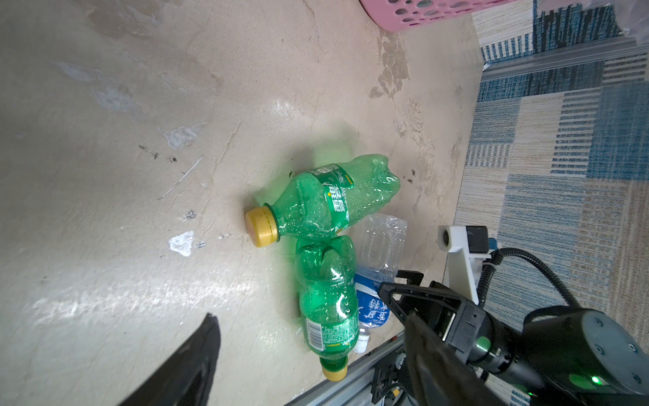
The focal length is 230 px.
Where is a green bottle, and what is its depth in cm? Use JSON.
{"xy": [334, 193], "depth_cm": 19.4}
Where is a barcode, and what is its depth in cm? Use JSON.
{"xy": [314, 329], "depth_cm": 21.9}
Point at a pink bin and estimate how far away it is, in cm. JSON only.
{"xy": [395, 14], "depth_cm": 25.4}
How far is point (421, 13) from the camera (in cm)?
24.6
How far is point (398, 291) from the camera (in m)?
0.243
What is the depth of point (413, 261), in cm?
48.8
